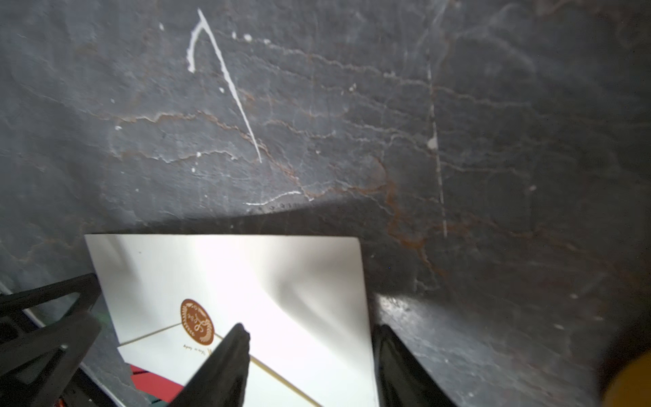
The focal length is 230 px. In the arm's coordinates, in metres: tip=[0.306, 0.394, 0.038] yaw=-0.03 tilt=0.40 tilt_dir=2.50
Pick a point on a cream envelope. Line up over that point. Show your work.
Cream envelope: at (283, 284)
Going straight down, the gripper lands at: (329, 300)
Gap right in the image ≈ -0.026 m
Gap up in the image ≈ 0.003 m
Image right, in the arm's axes = (cos(yaw), sin(yaw)) = (cos(-0.03), sin(-0.03)) = (1.000, -0.030)
Image up, in the arm's axes = (-sin(yaw), cos(yaw)) = (0.030, 1.000)
Move = gap right * image right + gap up * image up = -0.026 * (1.000, -0.030) + 0.003 * (0.030, 1.000) = (-0.026, 0.004) m
Target = tip + move = (0.306, 0.394) + (-0.026, 0.004) = (0.280, 0.398) m
Length of the move = sqrt((-0.026)^2 + 0.004^2) = 0.026 m
Lined up already (within 0.02 m)? 0.026 >= 0.02, so no
